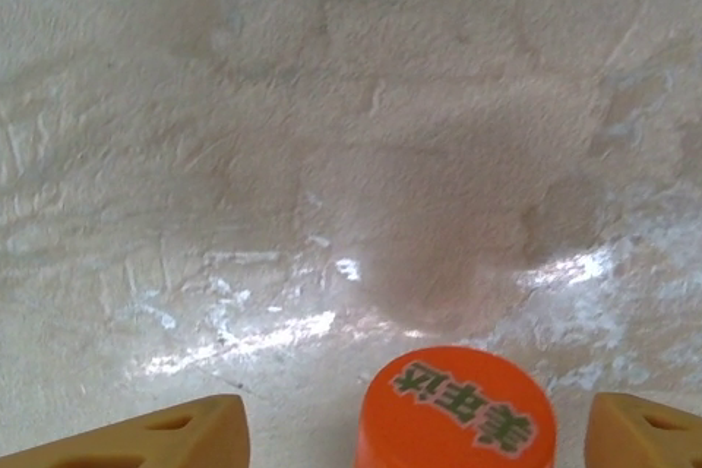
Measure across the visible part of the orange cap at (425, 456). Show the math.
Actual size ≈ 2.9 cm
Opposite edges: (354, 456), (556, 456)
Apparent size = 556 - 354 = 202 px
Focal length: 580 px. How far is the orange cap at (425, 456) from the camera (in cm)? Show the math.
Depth = focal length · actual size / apparent size = 580 · 2.9 / 202 = 8.3 cm
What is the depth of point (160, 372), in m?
0.122
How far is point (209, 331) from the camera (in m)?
0.117
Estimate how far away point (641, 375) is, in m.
0.124
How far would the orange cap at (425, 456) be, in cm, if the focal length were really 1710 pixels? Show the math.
Depth = focal length · actual size / apparent size = 1710 · 2.9 / 202 = 24.5 cm
